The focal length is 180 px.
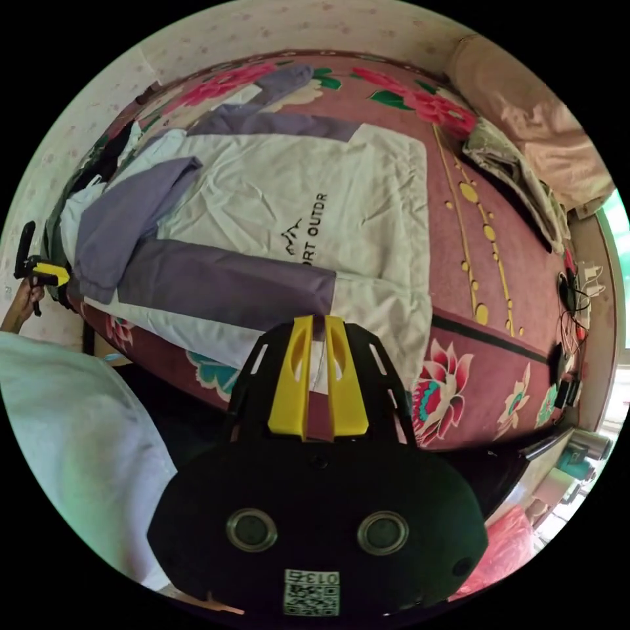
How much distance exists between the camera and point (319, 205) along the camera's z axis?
258 millimetres

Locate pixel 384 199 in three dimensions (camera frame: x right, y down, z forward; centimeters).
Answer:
(11.8, -20.5, 26.2)

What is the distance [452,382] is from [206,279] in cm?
45.3

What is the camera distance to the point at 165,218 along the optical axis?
26.2 cm

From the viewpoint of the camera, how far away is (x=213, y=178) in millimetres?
264

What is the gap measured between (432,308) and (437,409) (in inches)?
7.25

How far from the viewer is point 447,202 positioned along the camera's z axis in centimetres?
27.9

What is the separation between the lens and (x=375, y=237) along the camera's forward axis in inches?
10.22

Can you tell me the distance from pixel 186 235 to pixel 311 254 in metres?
0.231

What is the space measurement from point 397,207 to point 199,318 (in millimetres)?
370

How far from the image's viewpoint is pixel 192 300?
0.807 ft

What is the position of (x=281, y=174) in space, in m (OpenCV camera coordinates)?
(-0.060, -0.253, 0.260)

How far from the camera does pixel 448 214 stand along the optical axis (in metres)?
0.277

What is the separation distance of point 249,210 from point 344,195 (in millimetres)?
160

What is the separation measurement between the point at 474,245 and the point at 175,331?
58.0 centimetres

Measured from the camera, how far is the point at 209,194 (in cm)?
26.3

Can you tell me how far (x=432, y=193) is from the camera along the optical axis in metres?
0.280

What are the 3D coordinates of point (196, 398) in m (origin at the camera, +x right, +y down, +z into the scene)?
(-0.219, 0.144, 0.277)
